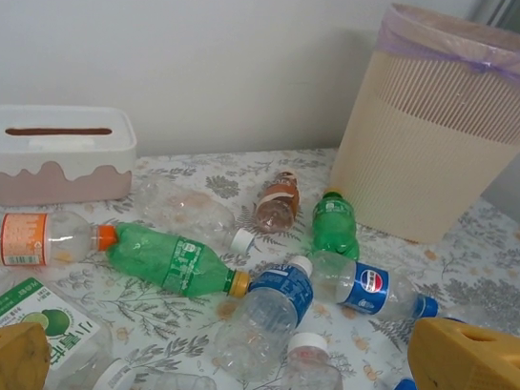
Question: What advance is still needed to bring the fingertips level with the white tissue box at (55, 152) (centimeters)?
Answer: 36.8 centimeters

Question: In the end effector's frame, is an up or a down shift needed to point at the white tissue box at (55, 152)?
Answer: down

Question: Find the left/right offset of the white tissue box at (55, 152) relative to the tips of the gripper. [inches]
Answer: 8.2 inches to the left

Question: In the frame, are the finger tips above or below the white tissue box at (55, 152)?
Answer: below

